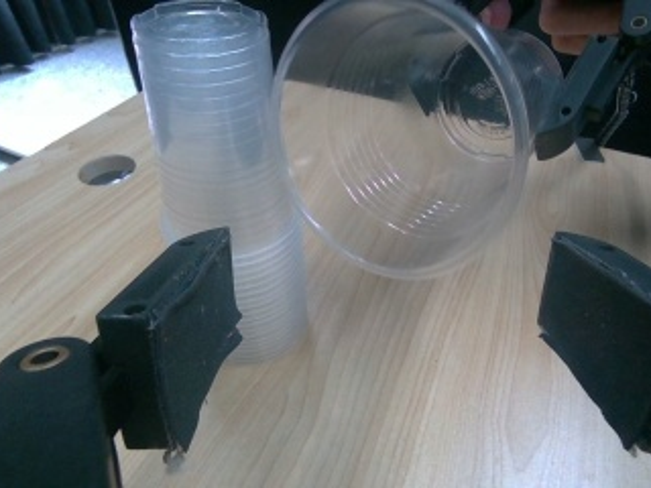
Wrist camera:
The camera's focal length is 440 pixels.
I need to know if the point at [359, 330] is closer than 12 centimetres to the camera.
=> nope
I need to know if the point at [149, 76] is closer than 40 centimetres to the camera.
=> yep
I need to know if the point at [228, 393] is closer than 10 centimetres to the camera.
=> nope
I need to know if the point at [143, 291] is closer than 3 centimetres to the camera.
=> nope
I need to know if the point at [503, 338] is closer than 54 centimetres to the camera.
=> yep
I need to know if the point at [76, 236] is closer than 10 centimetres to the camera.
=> nope
